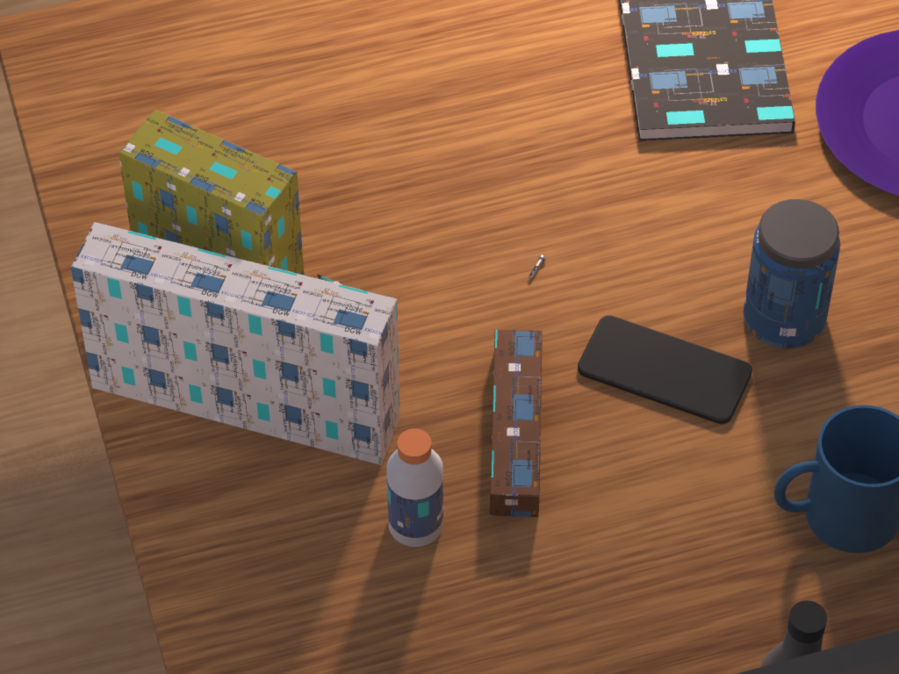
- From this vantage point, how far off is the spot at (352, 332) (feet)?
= 7.8
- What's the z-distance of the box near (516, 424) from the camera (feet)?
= 8.3
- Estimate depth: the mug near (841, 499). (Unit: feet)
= 7.9
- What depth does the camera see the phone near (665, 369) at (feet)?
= 8.5
